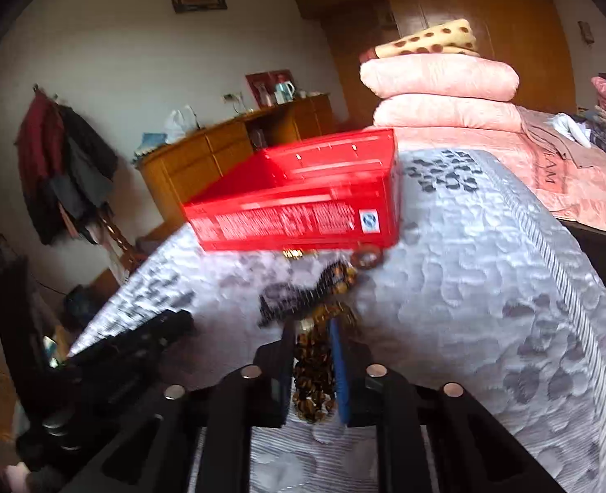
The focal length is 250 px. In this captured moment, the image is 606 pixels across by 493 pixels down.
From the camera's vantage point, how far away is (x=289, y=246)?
255mm

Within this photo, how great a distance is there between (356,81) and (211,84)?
8.128 ft

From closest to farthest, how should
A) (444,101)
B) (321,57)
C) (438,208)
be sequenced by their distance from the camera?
(438,208), (444,101), (321,57)

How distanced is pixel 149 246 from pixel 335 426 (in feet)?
5.701

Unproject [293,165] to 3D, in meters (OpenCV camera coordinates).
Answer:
(-0.017, -0.147, 0.441)

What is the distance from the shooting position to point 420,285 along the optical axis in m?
0.170

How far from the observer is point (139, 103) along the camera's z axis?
1463 mm

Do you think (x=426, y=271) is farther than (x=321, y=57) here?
No

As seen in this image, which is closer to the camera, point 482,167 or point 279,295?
point 279,295

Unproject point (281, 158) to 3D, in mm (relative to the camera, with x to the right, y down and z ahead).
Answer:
(-40, -161, 441)

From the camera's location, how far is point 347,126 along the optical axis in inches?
146.17

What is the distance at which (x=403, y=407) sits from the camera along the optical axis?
55 millimetres

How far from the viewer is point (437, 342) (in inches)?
5.01

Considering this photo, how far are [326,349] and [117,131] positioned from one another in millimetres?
2112

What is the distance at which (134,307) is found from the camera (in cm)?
25.0

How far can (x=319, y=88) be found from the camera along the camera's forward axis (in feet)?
10.432

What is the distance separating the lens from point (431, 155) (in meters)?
0.396

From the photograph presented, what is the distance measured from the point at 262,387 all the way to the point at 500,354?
0.430 ft

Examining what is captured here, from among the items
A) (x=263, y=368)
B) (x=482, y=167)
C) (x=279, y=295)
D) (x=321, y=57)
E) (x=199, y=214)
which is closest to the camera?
(x=263, y=368)

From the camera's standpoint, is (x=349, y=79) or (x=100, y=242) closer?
(x=100, y=242)

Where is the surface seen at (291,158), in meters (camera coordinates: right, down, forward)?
(-0.021, -0.158, 0.436)

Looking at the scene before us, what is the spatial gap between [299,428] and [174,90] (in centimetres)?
241.2

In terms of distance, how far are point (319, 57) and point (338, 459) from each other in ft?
14.063
